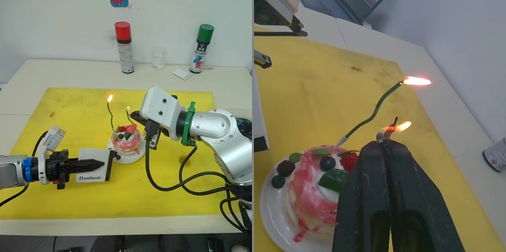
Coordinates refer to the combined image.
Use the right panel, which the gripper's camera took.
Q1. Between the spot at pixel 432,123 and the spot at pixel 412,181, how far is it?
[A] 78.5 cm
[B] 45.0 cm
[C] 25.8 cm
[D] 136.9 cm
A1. B

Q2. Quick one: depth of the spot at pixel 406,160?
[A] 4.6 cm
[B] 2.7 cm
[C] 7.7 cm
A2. C

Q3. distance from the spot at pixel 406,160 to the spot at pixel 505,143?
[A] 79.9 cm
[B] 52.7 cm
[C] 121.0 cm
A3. B

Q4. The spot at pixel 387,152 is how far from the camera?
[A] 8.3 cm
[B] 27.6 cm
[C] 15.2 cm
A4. A

